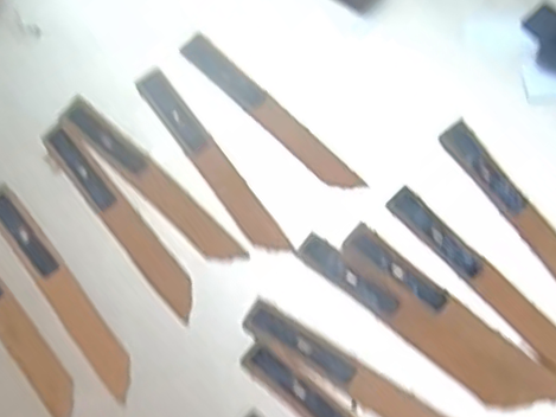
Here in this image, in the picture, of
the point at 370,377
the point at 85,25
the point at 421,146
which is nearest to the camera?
the point at 370,377

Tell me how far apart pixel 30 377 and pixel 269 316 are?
116 mm

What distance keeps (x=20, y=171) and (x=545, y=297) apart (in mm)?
272

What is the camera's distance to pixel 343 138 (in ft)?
1.225

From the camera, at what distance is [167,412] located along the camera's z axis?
0.334m

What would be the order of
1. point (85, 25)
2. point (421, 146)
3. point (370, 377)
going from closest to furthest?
1. point (370, 377)
2. point (421, 146)
3. point (85, 25)

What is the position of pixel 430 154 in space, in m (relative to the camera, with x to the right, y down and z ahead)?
(0.079, -0.028, 0.365)

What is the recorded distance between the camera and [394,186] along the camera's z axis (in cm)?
36.1

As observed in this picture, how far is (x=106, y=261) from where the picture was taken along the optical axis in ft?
1.178

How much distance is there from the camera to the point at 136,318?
35.0 centimetres

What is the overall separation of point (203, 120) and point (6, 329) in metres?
0.143

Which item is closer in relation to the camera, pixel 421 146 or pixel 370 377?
pixel 370 377

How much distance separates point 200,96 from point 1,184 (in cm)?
11.3

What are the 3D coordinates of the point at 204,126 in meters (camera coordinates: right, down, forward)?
(-0.039, -0.044, 0.381)

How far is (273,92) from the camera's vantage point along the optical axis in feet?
1.254

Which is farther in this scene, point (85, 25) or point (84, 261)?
point (85, 25)

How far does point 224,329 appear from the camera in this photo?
34.6cm

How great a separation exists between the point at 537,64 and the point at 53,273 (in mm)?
274

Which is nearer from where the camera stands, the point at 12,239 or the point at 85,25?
the point at 12,239

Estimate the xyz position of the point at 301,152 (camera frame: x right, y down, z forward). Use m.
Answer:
(0.012, -0.030, 0.374)

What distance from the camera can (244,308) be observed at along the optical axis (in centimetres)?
34.8

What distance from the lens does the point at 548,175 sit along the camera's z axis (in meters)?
0.358

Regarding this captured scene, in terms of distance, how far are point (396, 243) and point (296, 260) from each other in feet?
0.163
